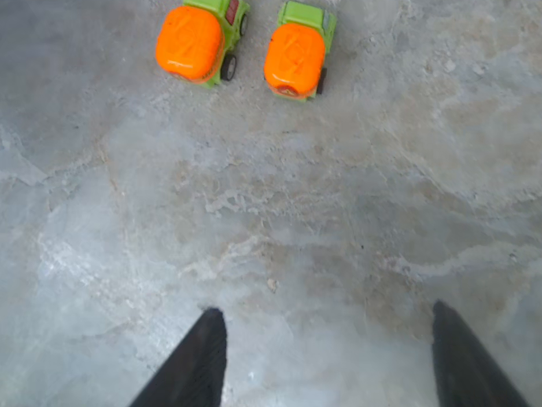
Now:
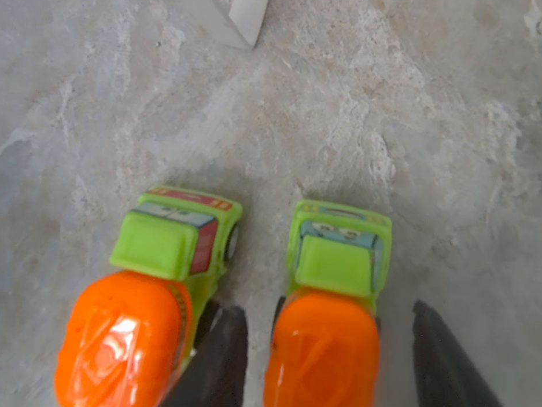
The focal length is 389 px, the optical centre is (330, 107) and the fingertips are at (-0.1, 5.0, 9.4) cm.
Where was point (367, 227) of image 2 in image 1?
[322, 10]
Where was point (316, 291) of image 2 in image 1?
[293, 22]
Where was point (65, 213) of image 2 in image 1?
[138, 7]
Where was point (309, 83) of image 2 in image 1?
out of view
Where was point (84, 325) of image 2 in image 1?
[172, 21]
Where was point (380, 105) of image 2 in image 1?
out of view
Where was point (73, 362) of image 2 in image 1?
[167, 39]
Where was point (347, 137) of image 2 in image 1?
out of view
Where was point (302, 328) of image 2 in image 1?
[286, 31]
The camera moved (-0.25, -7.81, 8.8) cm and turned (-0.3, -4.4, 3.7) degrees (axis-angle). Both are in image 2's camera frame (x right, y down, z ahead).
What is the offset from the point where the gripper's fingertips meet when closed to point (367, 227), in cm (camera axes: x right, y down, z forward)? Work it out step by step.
Match in image 1: (322, 10)
Lens distortion: small
With the camera's turn undone = (322, 10) rotated by (0.3, 4.4, -3.7) degrees = (346, 8)
Parallax in y = 8 - 227 = -219 px
Pixels from centre = 8 - 107 = -99 px
Depth = (focal length × move down - pixels from centre × move ahead) / parallax = (389 × (-7.81) - (-99) × 8.8) / (-219) = (-3038.09 - (-871.2)) / (-219) = -2166.89 / (-219) = 9.9 cm
Right of the camera ≈ 0.9 cm
Down from the camera ≈ 2.9 cm
From the fingertips = (right, down, depth) - fingertips = (0.9, 2.9, 9.9) - (-0.1, 5.0, 9.4) = (1.0, -2.1, 0.5) cm
Would closing now pinch that exact spot? maybe
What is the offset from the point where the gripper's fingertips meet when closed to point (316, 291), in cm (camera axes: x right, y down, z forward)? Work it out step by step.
Match in image 1: (293, 22)
Lens distortion: small
With the camera's turn undone = (293, 22) rotated by (0.3, 4.4, -3.7) degrees = (317, 22)
Parallax in y = 22 - 291 = -269 px
Pixels from centre = 22 - 107 = -85 px
Depth = (focal length × move down - pixels from centre × move ahead) / parallax = (389 × (-7.81) - (-85) × 8.8) / (-269) = (-3038.09 - (-748)) / (-269) = -2290.09 / (-269) = 8.5 cm
Right of the camera ≈ -0.3 cm
Down from the camera ≈ 3.8 cm
From the fingertips = (right, down, depth) - fingertips = (-0.3, 3.8, 8.5) - (-0.1, 5.0, 9.4) = (-0.2, -1.2, -0.9) cm
Would closing now pinch that exact spot? maybe
